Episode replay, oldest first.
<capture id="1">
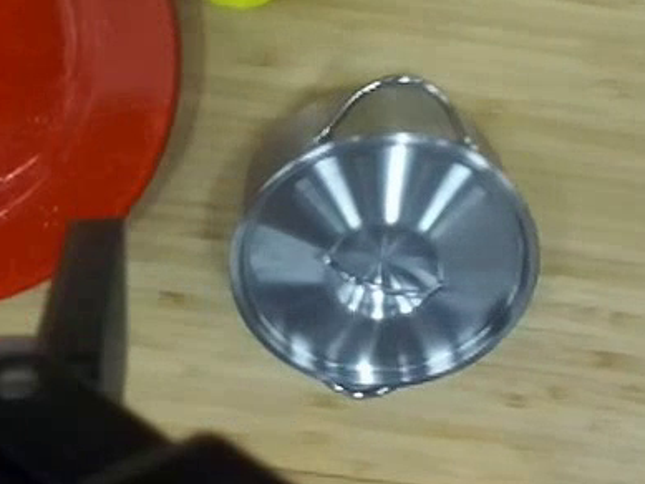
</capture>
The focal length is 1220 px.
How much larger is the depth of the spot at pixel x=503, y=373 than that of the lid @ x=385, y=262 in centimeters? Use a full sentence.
The depth offset of the spot at pixel x=503, y=373 relative to the lid @ x=385, y=262 is 11.6 centimetres.
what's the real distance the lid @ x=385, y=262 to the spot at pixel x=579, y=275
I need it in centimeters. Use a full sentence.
The estimated distance from the spot at pixel x=579, y=275 to the lid @ x=385, y=262 is 12.5 centimetres.
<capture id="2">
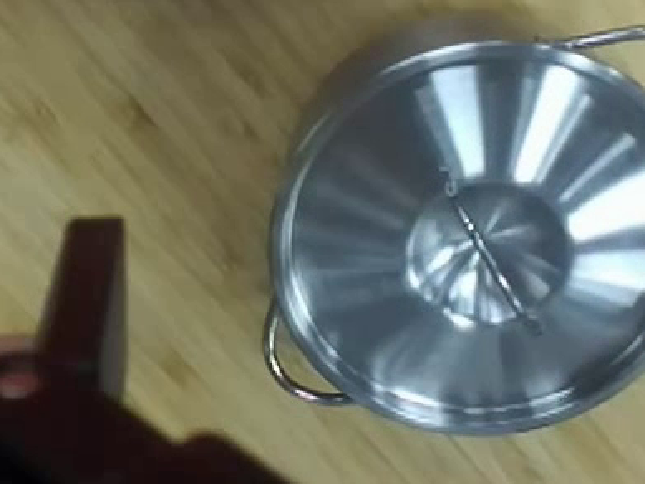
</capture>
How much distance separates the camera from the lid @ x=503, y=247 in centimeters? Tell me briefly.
The lid @ x=503, y=247 appears at a camera distance of 33.7 centimetres.
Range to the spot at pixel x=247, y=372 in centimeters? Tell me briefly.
The spot at pixel x=247, y=372 sits 42.7 centimetres from the camera.
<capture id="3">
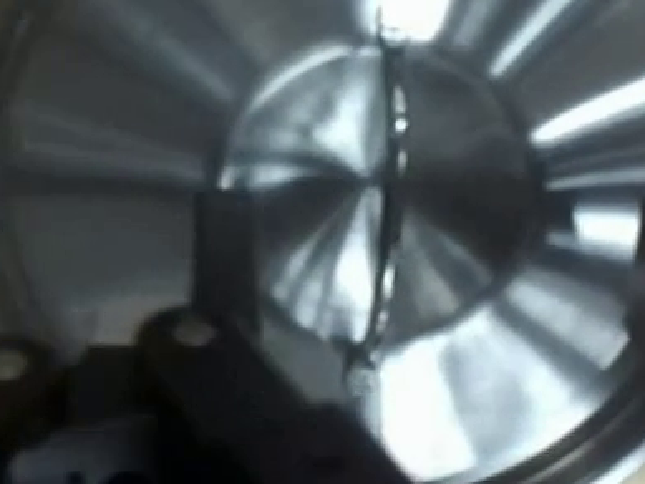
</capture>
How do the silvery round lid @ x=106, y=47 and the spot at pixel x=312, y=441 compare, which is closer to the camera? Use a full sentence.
Between the silvery round lid @ x=106, y=47 and the spot at pixel x=312, y=441, the one closer to the camera is the spot at pixel x=312, y=441.
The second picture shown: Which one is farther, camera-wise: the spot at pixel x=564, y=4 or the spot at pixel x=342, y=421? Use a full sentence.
Ranking the spot at pixel x=564, y=4 and the spot at pixel x=342, y=421 by depth, the farther comes out as the spot at pixel x=342, y=421.
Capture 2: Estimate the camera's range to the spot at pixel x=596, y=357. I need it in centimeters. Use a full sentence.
Relative to the camera, the spot at pixel x=596, y=357 sits at a depth of 35.6 centimetres.
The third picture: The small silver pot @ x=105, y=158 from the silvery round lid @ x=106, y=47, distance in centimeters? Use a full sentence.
Taking depth into account, the small silver pot @ x=105, y=158 and the silvery round lid @ x=106, y=47 are 1.5 centimetres apart.
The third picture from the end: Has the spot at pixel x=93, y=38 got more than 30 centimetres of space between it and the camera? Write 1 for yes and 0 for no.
1
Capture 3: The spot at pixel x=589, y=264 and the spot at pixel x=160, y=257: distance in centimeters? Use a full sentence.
Taking depth into account, the spot at pixel x=589, y=264 and the spot at pixel x=160, y=257 are 6.0 centimetres apart.
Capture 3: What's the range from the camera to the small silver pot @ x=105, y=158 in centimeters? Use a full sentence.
From where the picture was taken, the small silver pot @ x=105, y=158 is about 16.2 centimetres away.
